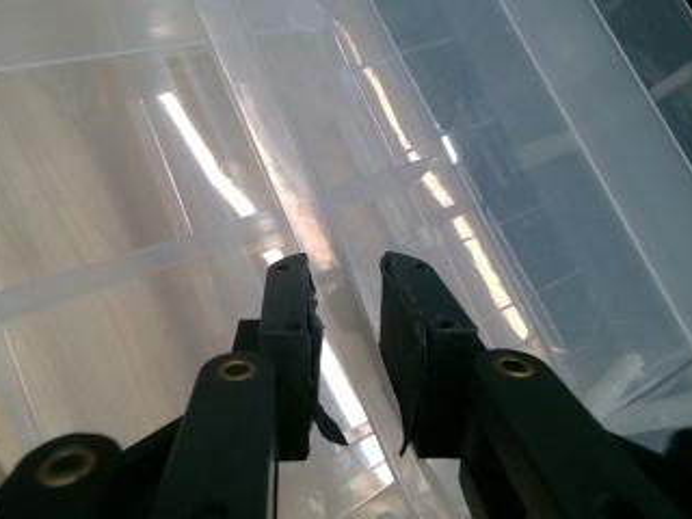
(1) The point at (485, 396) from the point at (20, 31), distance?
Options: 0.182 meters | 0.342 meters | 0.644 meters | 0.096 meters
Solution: 0.342 meters
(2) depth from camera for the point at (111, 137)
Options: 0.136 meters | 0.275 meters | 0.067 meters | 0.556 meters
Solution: 0.275 meters
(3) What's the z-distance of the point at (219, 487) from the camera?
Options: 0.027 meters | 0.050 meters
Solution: 0.050 meters
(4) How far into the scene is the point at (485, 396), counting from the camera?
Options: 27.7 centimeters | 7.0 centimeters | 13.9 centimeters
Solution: 7.0 centimeters
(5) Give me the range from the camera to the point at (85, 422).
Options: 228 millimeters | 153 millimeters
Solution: 228 millimeters
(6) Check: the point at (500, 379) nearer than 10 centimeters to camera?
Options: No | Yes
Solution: Yes
